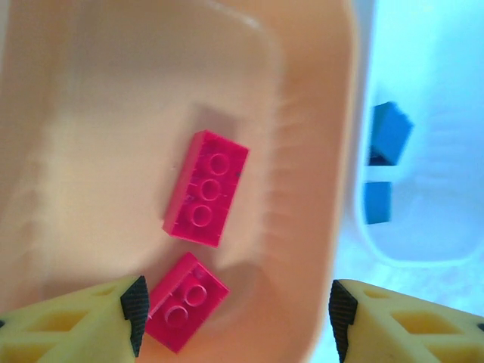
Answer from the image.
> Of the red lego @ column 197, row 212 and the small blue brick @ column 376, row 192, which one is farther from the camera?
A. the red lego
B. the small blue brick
B
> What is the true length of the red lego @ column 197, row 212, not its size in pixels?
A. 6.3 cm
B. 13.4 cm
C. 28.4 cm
A
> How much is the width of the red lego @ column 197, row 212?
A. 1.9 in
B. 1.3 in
B
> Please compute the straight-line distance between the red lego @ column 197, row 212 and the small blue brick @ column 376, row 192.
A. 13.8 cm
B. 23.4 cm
A
